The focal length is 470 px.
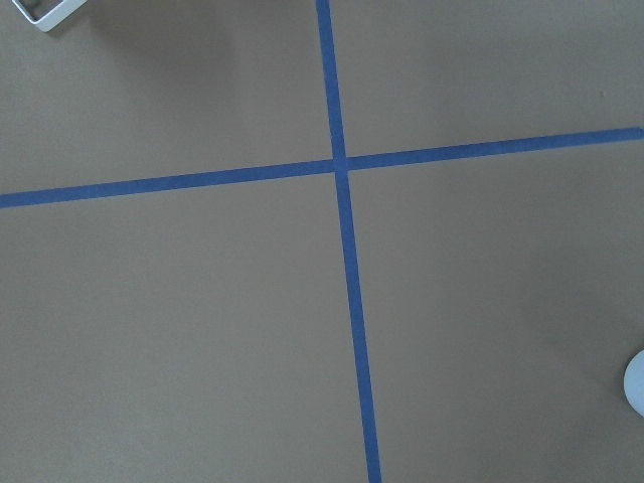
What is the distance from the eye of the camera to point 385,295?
0.357 metres

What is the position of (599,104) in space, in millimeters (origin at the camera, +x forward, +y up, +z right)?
(356, 107, 211)

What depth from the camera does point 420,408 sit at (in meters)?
0.361

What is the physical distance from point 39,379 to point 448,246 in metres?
0.325

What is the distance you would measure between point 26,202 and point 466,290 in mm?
336

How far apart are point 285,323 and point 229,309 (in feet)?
0.141

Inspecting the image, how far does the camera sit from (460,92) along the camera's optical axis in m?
0.353

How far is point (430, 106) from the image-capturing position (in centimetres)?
35.2

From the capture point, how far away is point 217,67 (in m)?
0.347

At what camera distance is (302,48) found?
13.70 inches

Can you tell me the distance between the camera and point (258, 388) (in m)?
0.356

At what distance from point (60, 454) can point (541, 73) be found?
1.528ft

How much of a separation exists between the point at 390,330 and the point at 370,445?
90mm

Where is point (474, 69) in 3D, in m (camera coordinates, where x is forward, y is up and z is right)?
(0.353, 0.131, 0.114)

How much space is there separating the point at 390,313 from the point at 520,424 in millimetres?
134

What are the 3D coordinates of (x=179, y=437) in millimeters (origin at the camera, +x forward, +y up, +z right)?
(356, -147, -109)

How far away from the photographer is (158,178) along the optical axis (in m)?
0.348

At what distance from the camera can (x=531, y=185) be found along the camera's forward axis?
1.171 feet
